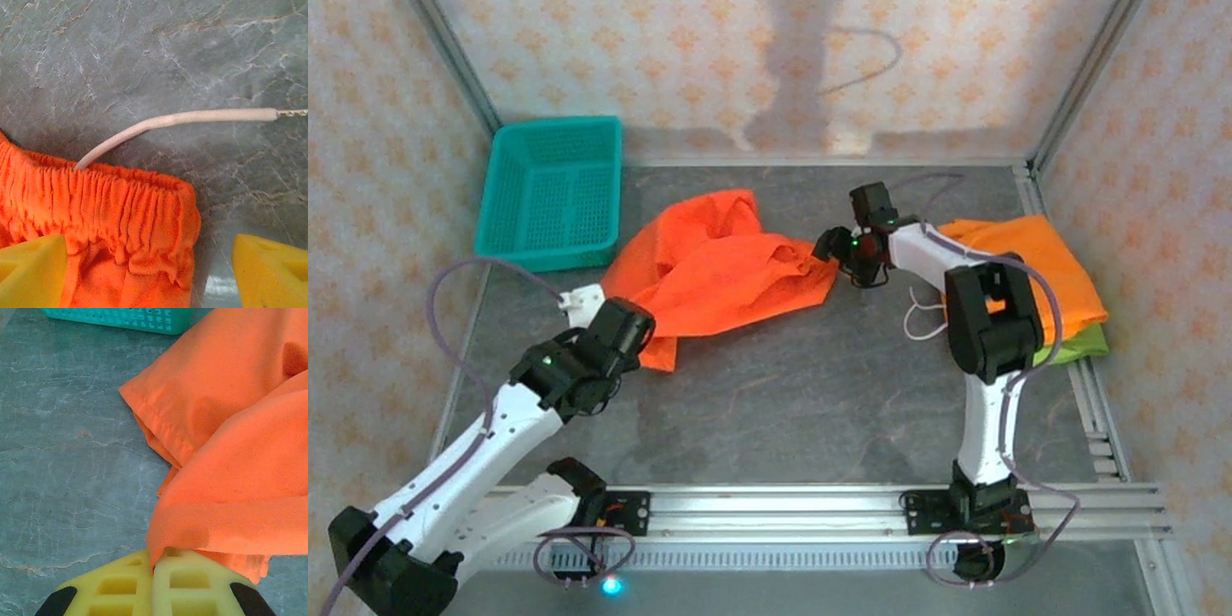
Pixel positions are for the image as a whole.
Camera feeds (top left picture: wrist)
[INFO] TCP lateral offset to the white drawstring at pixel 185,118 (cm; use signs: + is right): 1.5
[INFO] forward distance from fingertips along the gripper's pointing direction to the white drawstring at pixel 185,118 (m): 0.034
